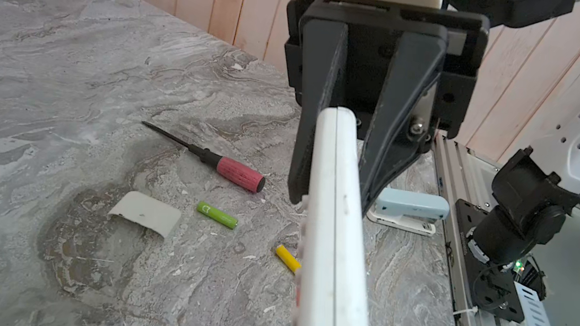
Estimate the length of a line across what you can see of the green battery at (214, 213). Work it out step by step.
Actual size ≈ 4.5 cm
Edges: (196, 204), (236, 225)
Size in pixels = √((236 - 196)² + (225 - 204)²) = 45 px
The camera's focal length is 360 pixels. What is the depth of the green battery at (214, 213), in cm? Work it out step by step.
Depth = focal length × actual size / size in pixels = 360 × 4.5 / 45 = 36.0 cm
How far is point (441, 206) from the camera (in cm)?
47.2
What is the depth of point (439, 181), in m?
0.65
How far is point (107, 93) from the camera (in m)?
0.44
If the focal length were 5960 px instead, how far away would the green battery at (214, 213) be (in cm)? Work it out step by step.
Depth = focal length × actual size / size in pixels = 5960 × 4.5 / 45 = 596.0 cm
